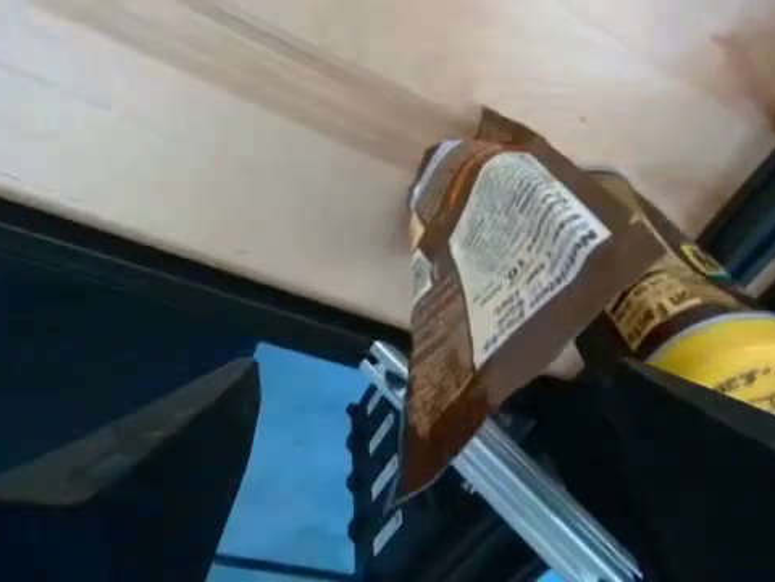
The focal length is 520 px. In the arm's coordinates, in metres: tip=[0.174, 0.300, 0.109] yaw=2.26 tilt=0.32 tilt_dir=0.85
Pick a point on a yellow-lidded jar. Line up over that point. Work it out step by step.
Yellow-lidded jar: at (727, 346)
Where the gripper would land: (440, 381)
Gap right in the image ≈ 0.068 m
Gap up in the image ≈ -0.003 m
Image right, in the arm's axes = (cos(yaw), sin(yaw)) = (cos(2.26), sin(2.26)) = (-0.636, 0.772)
Image up, in the arm's axes = (-sin(yaw), cos(yaw)) = (-0.772, -0.636)
Move = gap right × image right + gap up × image up = 0.068 × (-0.636, 0.772) + (-0.003) × (-0.772, -0.636) = (-0.041, 0.054) m
Target = tip + move = (0.174, 0.300) + (-0.041, 0.054) = (0.133, 0.354) m
Distance to move = √((-0.041)² + 0.054²) = 0.068 m
Lined up already (within 0.02 m)? 0.068 ≥ 0.02, so no
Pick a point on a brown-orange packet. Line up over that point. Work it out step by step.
Brown-orange packet: at (501, 275)
Where the gripper would land: (440, 381)
Gap right in the image ≈ 0.014 m
Gap up in the image ≈ 0.014 m
Image right, in the arm's axes = (cos(yaw), sin(yaw)) = (cos(2.26), sin(2.26)) = (-0.636, 0.772)
Image up, in the arm's axes = (-sin(yaw), cos(yaw)) = (-0.772, -0.636)
Move = gap right × image right + gap up × image up = 0.014 × (-0.636, 0.772) + 0.014 × (-0.772, -0.636) = (-0.020, 0.002) m
Target = tip + move = (0.174, 0.300) + (-0.020, 0.002) = (0.154, 0.302) m
Distance to move = √((-0.020)² + 0.002²) = 0.02010 m
Lined up already (within 0.02 m)? 0.02010 ≥ 0.02, so no
